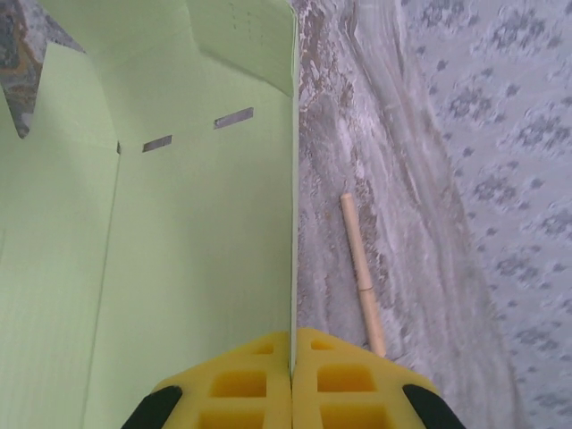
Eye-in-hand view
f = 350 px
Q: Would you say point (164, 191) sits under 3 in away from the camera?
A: No
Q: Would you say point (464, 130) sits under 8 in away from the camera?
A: No
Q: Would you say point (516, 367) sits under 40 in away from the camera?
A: Yes
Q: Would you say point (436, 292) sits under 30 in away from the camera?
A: Yes
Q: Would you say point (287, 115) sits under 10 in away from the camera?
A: Yes
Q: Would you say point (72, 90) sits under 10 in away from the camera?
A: Yes
